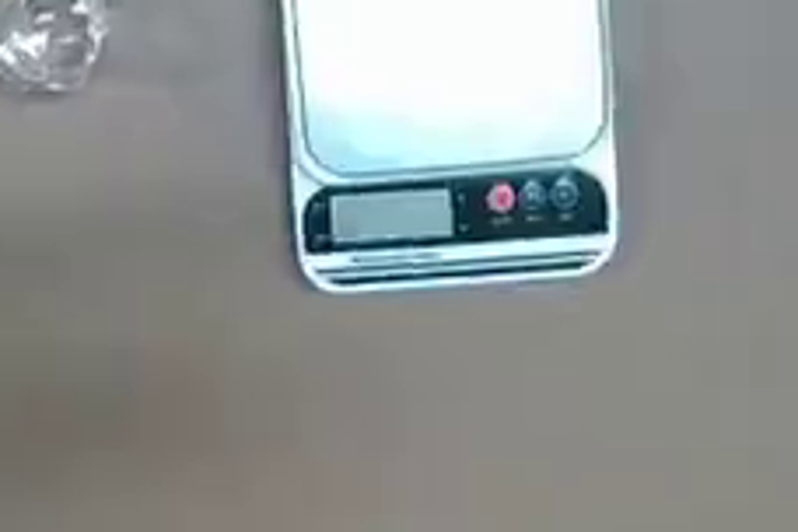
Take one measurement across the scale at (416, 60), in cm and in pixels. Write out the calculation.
Physical size ≈ 14.2 cm
Edge pixels: (290, 70), (611, 47)
Size in the image = √((611 - 290)² + (70 - 47)²) = 322 px
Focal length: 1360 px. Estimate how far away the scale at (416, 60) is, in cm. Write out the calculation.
Depth = focal length · physical size / size in the image = 1360 · 14.2 / 322 = 60.0 cm
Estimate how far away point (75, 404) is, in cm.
65.0
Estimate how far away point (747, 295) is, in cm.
64.2
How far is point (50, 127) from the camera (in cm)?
63.6
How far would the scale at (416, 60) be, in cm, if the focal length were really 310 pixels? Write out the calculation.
Depth = focal length · physical size / size in the image = 310 · 14.2 / 322 = 13.7 cm
